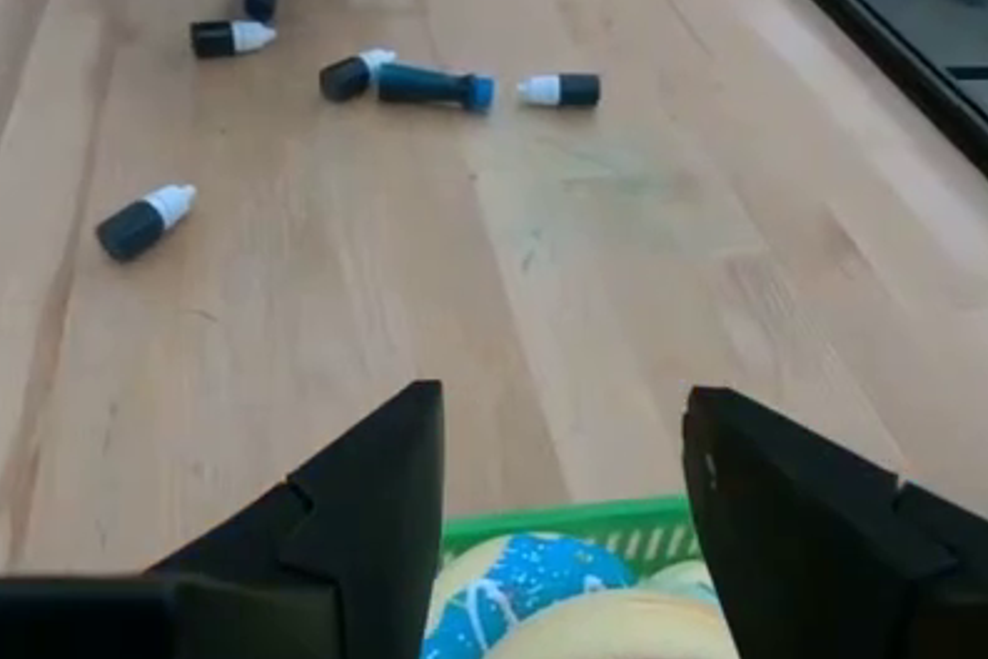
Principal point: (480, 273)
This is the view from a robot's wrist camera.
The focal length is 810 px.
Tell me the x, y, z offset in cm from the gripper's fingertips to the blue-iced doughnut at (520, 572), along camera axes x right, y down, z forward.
(-0.1, 5.8, 9.8)

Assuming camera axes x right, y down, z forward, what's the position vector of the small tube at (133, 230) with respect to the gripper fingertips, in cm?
(-16.4, -3.7, 24.4)

